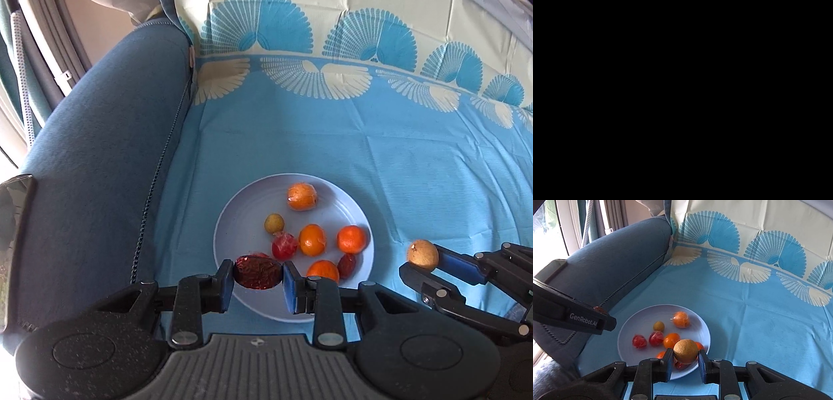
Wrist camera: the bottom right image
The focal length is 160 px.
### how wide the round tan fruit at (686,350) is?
2.1 cm

